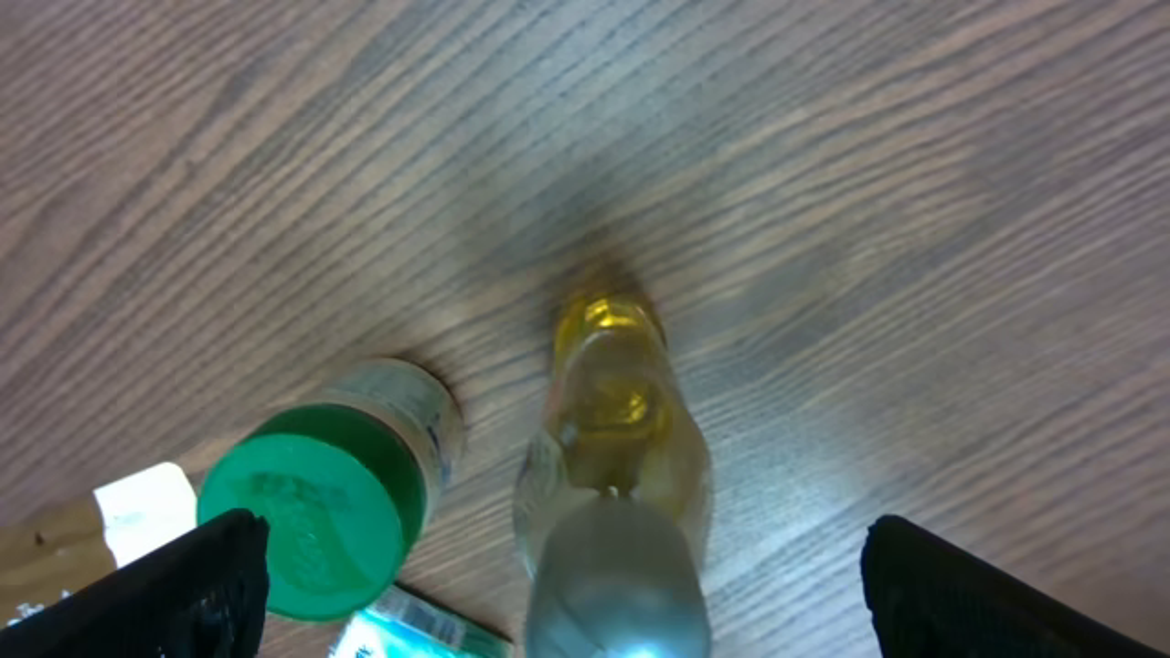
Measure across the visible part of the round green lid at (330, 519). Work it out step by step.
Physical size ~ 6.3 cm
Edge pixels: (259, 430), (385, 589)
Apparent size = sqrt((385 - 259)**2 + (589 - 430)**2) = 203 px
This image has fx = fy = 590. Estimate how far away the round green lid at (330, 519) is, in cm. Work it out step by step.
Distance from the camera = focal length * physical size / apparent size = 590 * 6.3 / 203 = 18.3 cm
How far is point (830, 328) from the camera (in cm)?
24.6
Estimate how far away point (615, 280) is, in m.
0.24
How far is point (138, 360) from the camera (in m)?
0.26
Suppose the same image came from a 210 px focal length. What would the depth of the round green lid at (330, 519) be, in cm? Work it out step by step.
Distance from the camera = focal length * physical size / apparent size = 210 * 6.3 / 203 = 6.5 cm
